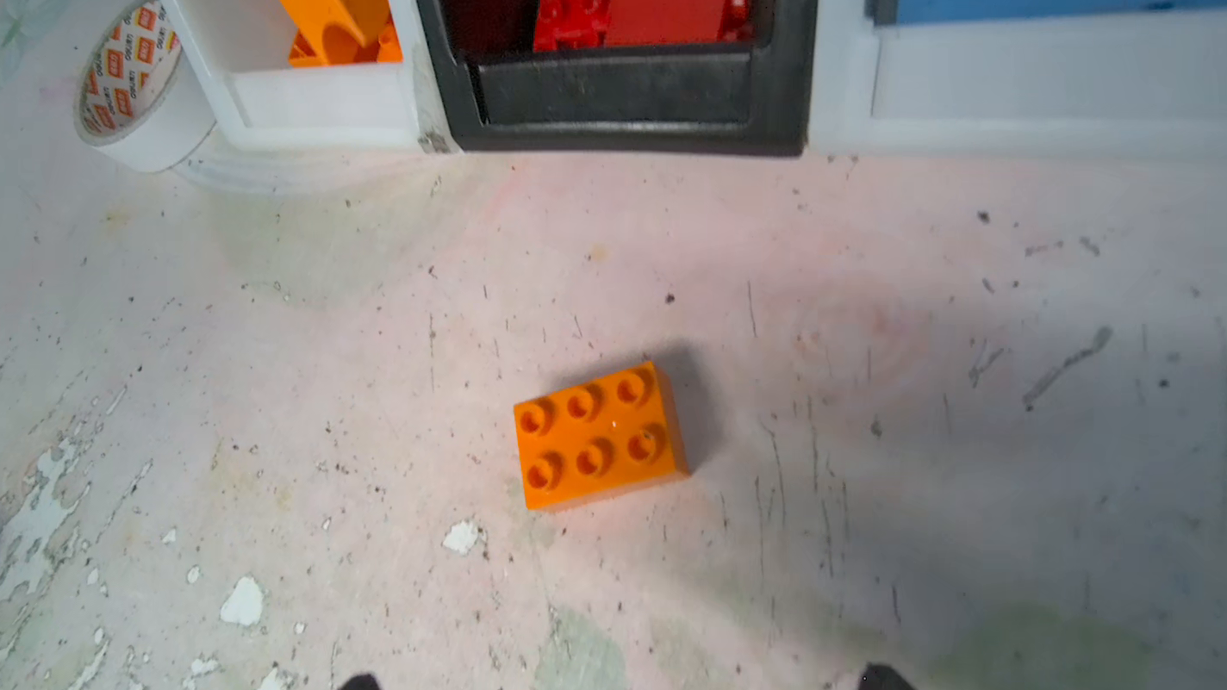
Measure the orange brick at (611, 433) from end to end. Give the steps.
Real size ≈ 5.0 cm
Endpoints: (520, 458), (675, 416)
Apparent size = sqrt((675 - 520)^2 + (458 - 416)^2) = 161 px
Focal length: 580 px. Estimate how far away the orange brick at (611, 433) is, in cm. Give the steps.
Distance from the camera = focal length * real size / apparent size = 580 * 5.0 / 161 = 18.0 cm
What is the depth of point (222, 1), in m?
0.236
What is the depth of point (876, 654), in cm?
15.4
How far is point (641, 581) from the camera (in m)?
0.179
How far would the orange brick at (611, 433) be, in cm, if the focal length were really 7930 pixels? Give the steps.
Distance from the camera = focal length * real size / apparent size = 7930 * 5.0 / 161 = 246.3 cm
